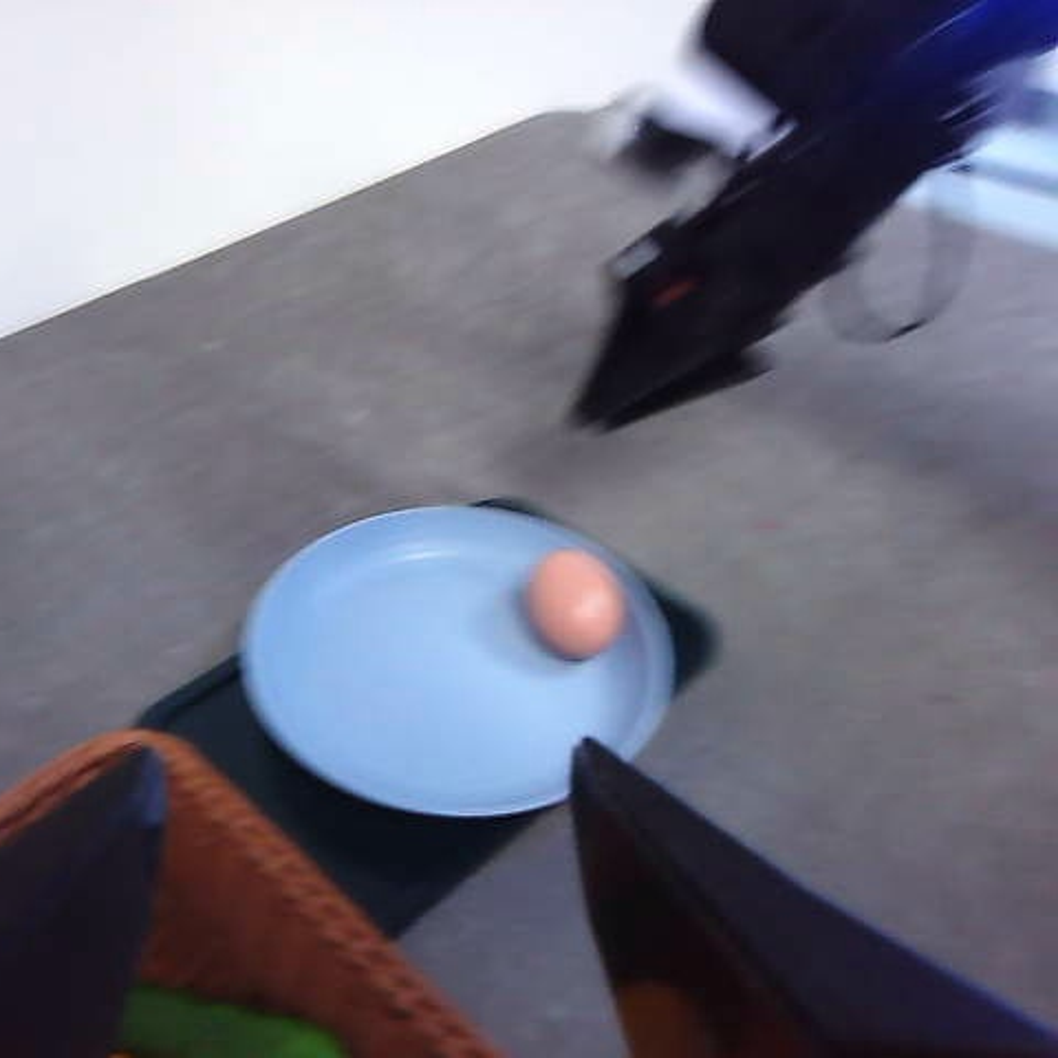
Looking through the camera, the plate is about 507 mm away.
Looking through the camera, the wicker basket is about 382 mm away.
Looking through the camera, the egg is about 505 mm away.
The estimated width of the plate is 220 mm.
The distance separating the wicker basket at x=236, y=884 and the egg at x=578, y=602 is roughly 220 mm.
